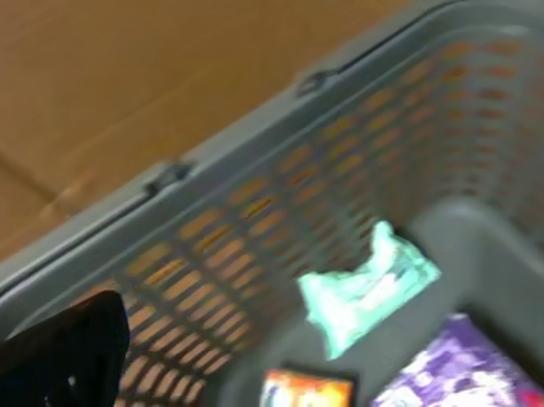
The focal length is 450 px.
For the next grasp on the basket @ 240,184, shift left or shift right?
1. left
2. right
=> 1
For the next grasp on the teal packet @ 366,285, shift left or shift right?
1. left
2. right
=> 2
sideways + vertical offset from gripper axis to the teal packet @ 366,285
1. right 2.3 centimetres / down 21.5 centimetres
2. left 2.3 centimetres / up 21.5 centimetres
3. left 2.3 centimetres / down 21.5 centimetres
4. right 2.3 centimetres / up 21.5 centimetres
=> 1
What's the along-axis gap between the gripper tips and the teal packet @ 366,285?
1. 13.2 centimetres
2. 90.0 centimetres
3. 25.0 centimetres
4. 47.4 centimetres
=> 3
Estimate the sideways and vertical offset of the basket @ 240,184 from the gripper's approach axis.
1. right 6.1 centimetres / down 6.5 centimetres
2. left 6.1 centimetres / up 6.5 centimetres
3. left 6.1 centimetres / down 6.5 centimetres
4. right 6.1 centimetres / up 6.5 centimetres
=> 3
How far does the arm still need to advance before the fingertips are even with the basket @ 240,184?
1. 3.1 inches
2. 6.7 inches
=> 2
